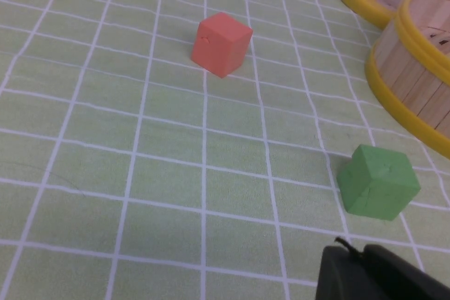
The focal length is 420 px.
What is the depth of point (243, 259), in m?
0.241
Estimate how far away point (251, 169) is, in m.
0.293
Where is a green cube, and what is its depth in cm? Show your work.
Position in the image: (378, 182)
Opposite edges: (371, 217), (385, 148)
Span in the image = √((385 - 371)² + (217 - 148)²) = 70 px
True span ≈ 4.8 cm
Depth = focal length × true span / span in the image = 420 × 4.8 / 70 = 28.8 cm
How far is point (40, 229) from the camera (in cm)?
22.3
